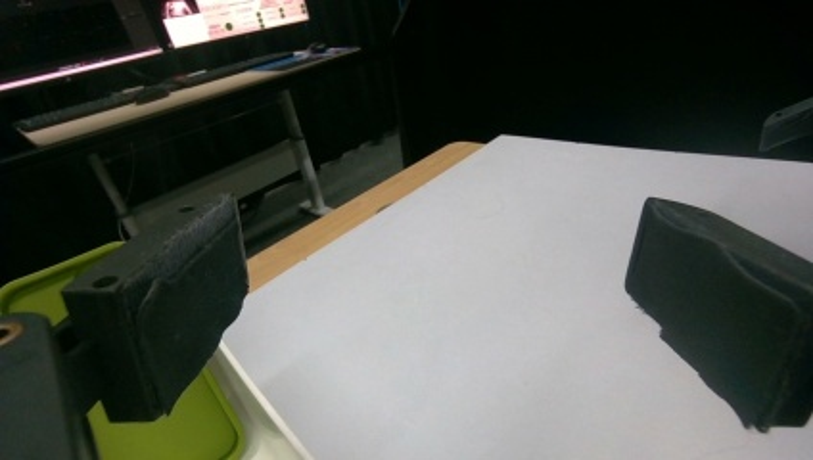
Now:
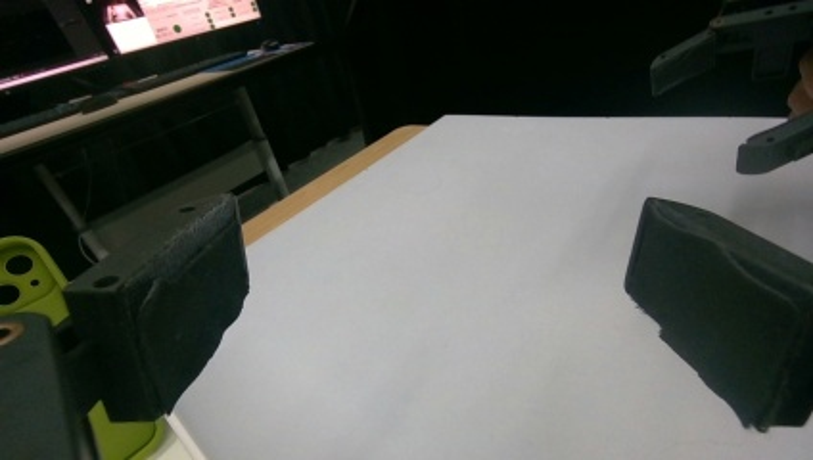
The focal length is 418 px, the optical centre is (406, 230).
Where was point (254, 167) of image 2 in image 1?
[289, 165]
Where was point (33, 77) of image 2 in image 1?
[92, 66]
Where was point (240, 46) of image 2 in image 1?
[287, 47]
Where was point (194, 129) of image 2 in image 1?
[235, 124]
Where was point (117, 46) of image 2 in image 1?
[172, 41]
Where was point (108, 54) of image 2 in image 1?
[162, 48]
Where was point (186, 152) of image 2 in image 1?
[226, 146]
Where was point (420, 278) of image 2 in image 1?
[492, 308]
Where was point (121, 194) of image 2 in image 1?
[161, 183]
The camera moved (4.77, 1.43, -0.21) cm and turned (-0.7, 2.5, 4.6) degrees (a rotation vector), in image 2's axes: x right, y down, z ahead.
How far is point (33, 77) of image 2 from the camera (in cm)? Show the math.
Match in image 1: (92, 66)
Lens distortion: small
With the camera's turn undone = (92, 66) rotated by (0.7, -2.5, -4.6) degrees = (48, 82)
Parallax in x = 48 - 33 = 15 px
Pixels from centre = 48 - 406 = -358 px
Depth = (focal length · move right - pixels from centre · move ahead) / parallax = (418 · 4.77 - (-358) · (-0.21)) / 15 = (1993.86 - 75.18) / 15 = 1918.68 / 15 = 127.9 cm
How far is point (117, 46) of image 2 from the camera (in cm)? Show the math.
Match in image 1: (172, 41)
Lens distortion: small
With the camera's turn undone = (172, 41) rotated by (0.7, -2.5, -4.6) degrees = (131, 50)
Parallax in x = 131 - 117 = 14 px
Pixels from centre = 131 - 406 = -275 px
Depth = (focal length · move right - pixels from centre · move ahead) / parallax = (418 · 4.77 - (-275) · (-0.21)) / 14 = (1993.86 - 57.75) / 14 = 1936.11 / 14 = 138.3 cm
